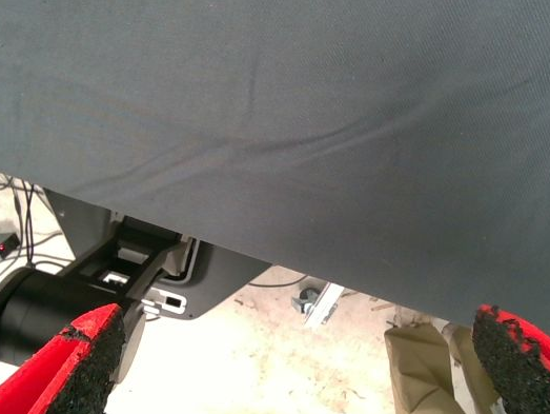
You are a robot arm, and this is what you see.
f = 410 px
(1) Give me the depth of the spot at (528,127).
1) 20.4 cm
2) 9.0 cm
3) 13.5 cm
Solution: 1
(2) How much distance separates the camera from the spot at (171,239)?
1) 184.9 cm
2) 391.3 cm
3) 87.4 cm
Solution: 3
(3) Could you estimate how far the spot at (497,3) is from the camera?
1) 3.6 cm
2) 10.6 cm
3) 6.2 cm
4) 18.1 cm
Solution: 4
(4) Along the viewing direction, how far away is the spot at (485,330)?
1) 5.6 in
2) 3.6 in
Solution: 2
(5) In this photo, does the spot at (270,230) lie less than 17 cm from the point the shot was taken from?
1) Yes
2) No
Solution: 2
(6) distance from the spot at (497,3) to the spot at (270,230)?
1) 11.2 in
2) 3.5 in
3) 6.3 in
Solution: 3
